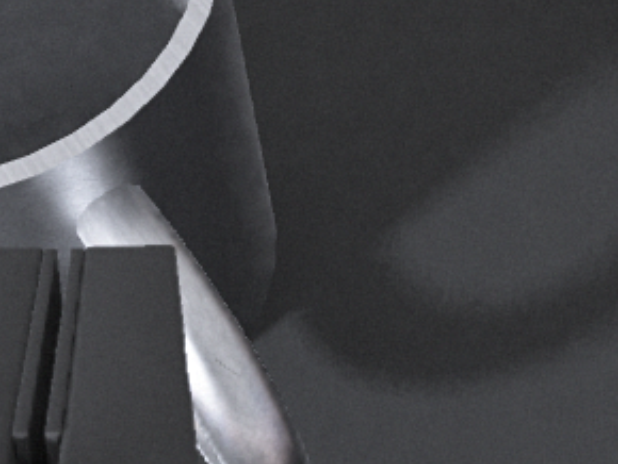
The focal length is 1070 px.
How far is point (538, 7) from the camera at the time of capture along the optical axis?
0.723 ft

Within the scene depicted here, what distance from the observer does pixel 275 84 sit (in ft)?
0.708

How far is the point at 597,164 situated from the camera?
0.663 feet

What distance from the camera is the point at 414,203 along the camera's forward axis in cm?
20.1

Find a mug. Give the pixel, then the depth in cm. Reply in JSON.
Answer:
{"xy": [5, 50], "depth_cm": 19.1}

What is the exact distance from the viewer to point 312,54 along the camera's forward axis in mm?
219

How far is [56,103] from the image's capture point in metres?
0.209

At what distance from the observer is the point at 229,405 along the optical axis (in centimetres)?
12.0
